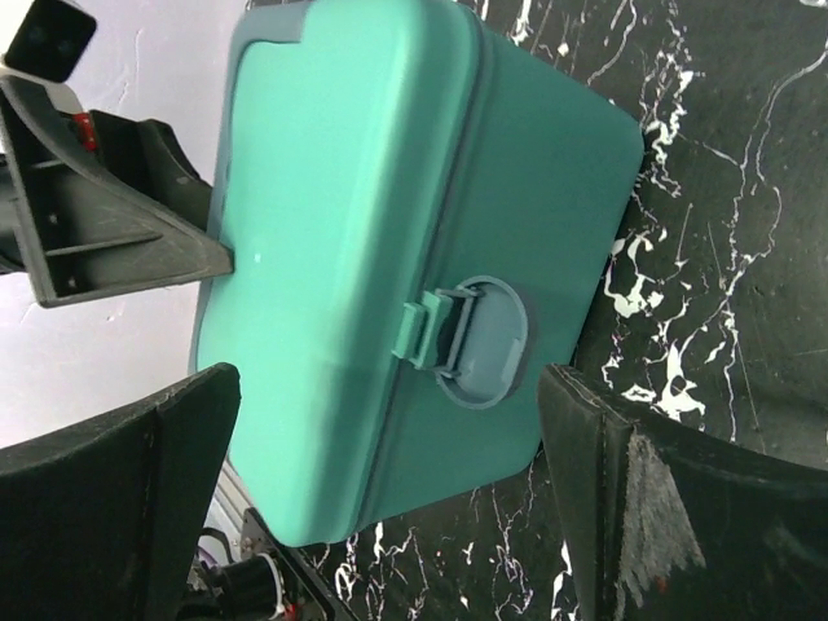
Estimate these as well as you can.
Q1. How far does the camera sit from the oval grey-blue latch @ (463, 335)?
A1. 19.0 centimetres

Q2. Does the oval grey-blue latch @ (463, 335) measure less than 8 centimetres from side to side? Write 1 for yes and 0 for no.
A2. 1

